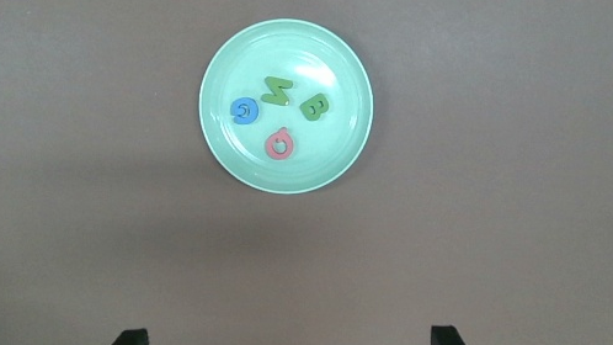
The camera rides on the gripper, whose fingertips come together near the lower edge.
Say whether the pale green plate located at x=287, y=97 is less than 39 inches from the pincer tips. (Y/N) Y.
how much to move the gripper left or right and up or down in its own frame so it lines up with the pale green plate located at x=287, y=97 Left by 1.0 inches, up by 3.5 inches.
